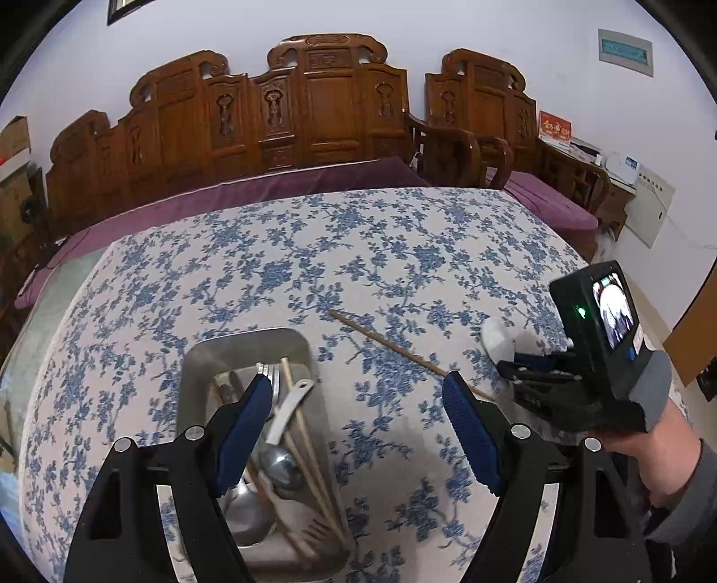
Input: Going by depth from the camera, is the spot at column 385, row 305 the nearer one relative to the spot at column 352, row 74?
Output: yes
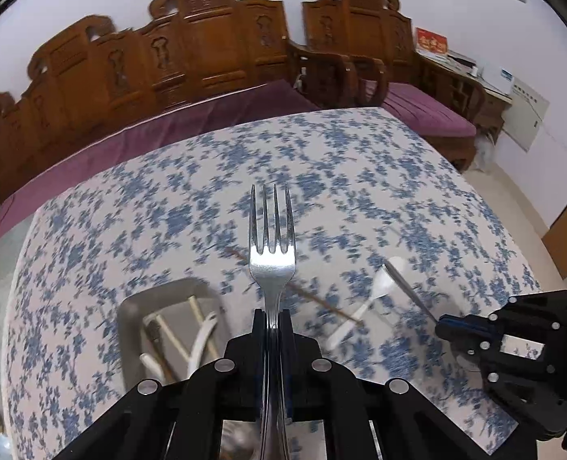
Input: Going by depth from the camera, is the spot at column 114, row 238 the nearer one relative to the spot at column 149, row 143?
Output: yes
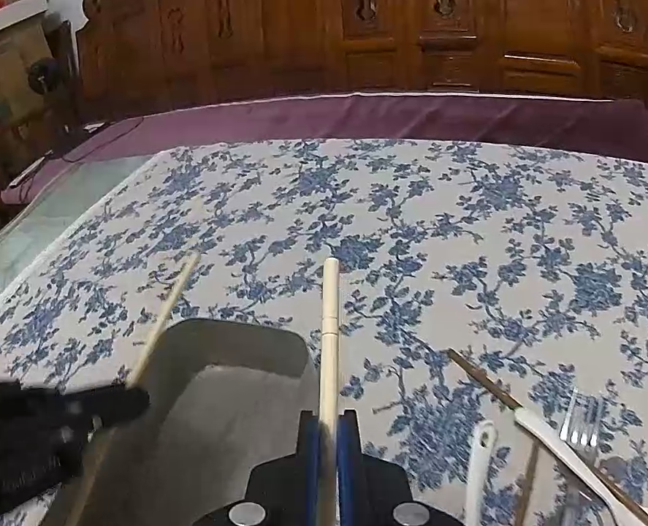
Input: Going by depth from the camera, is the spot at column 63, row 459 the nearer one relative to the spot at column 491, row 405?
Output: yes
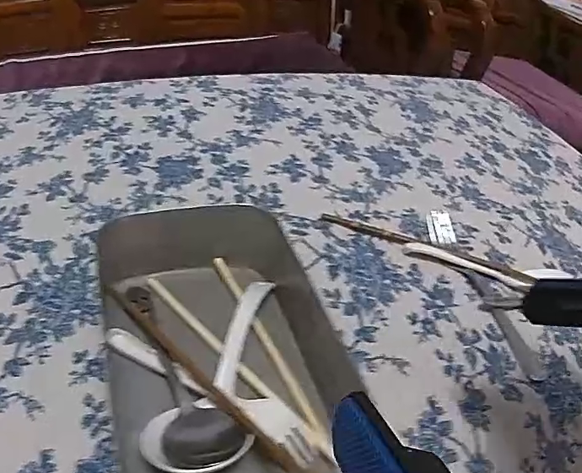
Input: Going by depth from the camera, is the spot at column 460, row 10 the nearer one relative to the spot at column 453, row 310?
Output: no
